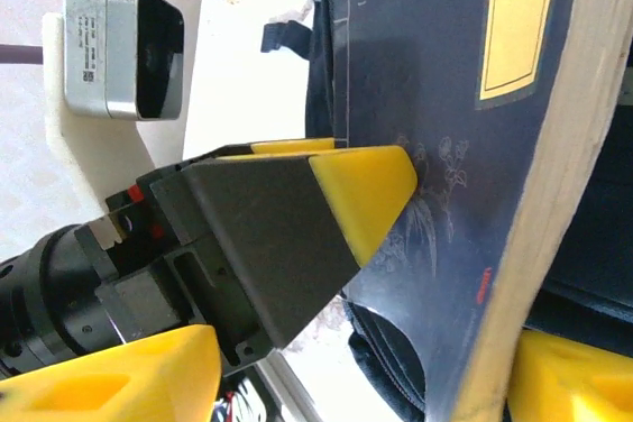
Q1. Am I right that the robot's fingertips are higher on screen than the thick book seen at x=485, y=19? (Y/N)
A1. N

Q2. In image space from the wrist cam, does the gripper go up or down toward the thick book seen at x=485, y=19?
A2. up

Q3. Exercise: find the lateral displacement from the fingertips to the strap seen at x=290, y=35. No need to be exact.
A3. left 2 inches

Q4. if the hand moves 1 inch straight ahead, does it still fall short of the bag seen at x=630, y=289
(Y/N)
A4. N

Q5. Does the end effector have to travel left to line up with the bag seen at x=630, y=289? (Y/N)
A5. N

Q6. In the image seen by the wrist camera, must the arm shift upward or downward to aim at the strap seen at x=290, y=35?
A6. up

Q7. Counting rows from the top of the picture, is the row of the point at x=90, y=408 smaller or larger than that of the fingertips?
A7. larger

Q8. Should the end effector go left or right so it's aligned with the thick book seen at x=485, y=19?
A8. right

